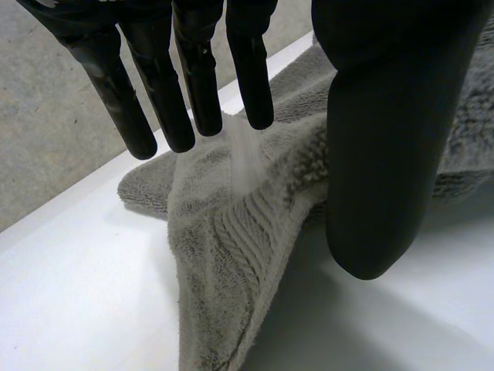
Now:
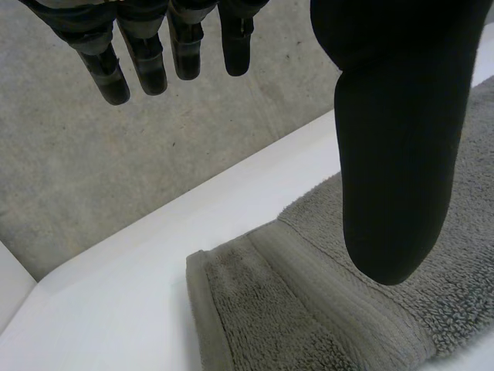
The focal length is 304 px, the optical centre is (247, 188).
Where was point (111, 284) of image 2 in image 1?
[12, 267]
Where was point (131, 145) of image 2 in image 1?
[26, 125]
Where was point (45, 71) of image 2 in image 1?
out of view
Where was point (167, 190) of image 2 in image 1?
[76, 169]
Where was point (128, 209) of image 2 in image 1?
[34, 191]
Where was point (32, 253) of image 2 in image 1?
out of view
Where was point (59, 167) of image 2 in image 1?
out of view
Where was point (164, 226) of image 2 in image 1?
[71, 205]
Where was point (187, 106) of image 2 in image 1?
[85, 80]
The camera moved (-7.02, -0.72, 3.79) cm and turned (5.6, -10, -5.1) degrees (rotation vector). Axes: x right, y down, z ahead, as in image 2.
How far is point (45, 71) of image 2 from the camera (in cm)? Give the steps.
Same point in image 1: out of view, so can't triangulate
Estimated depth ≈ 52.4 cm
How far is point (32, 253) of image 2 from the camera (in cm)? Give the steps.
Same point in image 1: out of view, so can't triangulate
Estimated depth ≈ 57.1 cm
